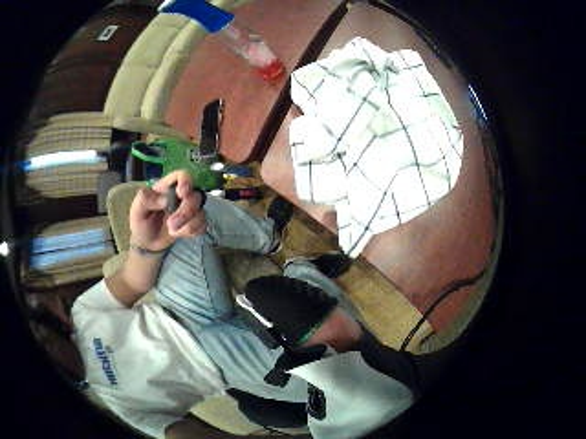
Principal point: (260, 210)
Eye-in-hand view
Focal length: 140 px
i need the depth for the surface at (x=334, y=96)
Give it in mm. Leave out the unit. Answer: 131
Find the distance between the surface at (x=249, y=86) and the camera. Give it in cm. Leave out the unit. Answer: 26.7
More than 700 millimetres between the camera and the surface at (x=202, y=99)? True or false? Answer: False.
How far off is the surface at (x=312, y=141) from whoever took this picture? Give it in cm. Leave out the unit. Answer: 16.2
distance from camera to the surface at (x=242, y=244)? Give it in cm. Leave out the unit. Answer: 45.8
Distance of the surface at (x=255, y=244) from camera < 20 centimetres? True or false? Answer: False.
